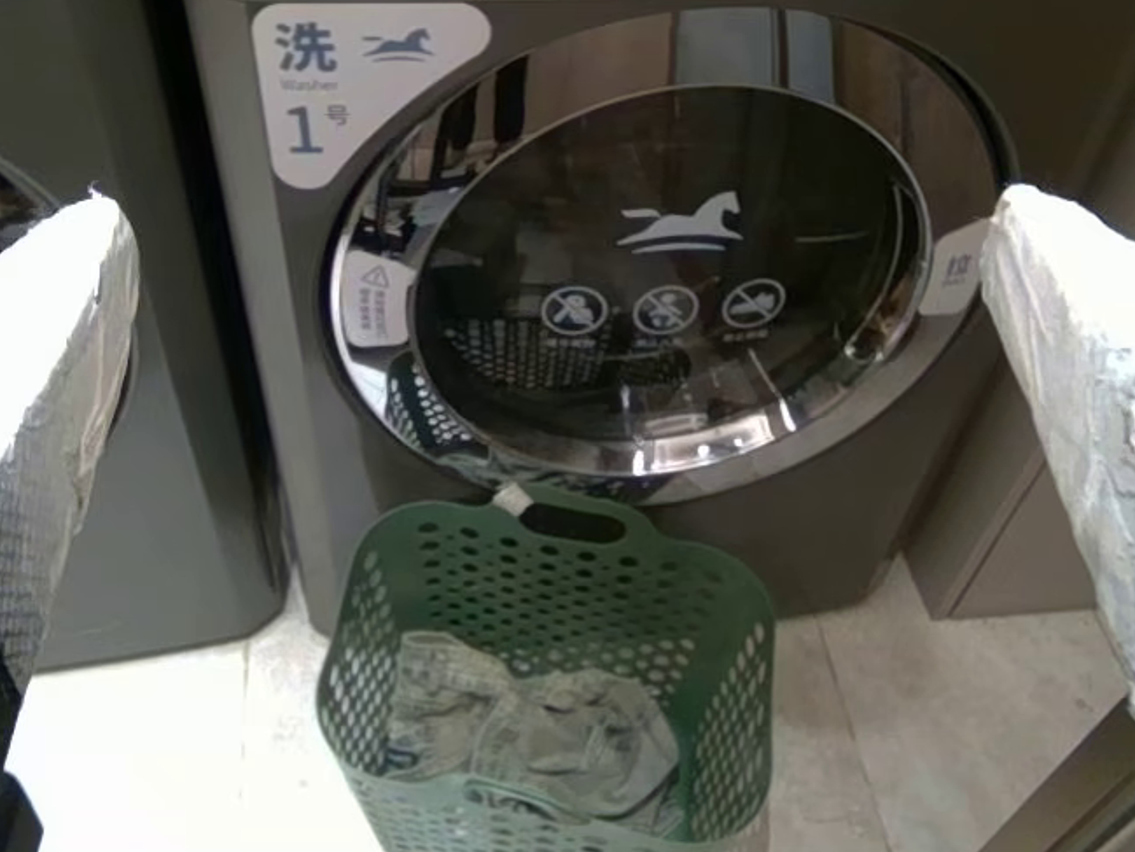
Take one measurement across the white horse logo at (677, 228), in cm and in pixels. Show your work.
True size: about 8.5 cm
Edges: (615, 241), (724, 220)
Apparent size = sqrt((724 - 615)^2 + (241 - 220)^2) = 111 px
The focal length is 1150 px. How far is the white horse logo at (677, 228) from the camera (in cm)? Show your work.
Depth = focal length * true size / apparent size = 1150 * 8.5 / 111 = 88.1 cm
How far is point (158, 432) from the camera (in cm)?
102.4
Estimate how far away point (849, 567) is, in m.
1.254
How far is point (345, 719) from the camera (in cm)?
107.1
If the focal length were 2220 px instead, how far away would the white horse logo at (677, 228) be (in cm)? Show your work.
Depth = focal length * true size / apparent size = 2220 * 8.5 / 111 = 170.0 cm
